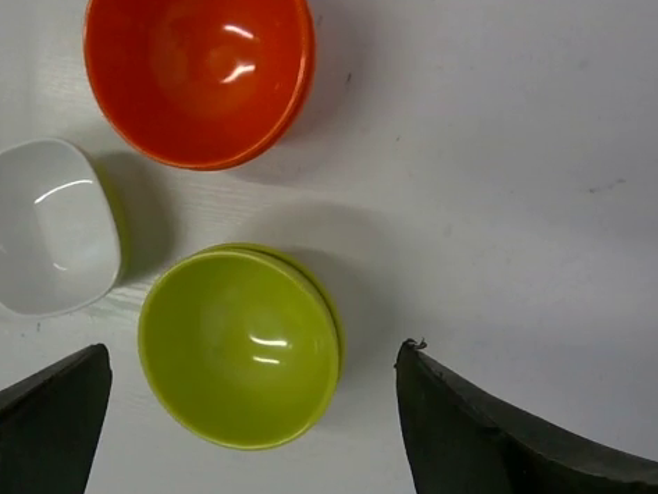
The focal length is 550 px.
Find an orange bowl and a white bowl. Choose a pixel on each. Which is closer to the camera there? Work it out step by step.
Orange bowl: pixel (198, 46), depth ≈ 29.4 cm
White bowl: pixel (38, 216), depth ≈ 36.5 cm
Compare the depths: 29.4 < 36.5
Closer: orange bowl
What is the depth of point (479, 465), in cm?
8.8
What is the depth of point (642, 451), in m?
0.311
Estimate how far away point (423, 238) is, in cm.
31.5
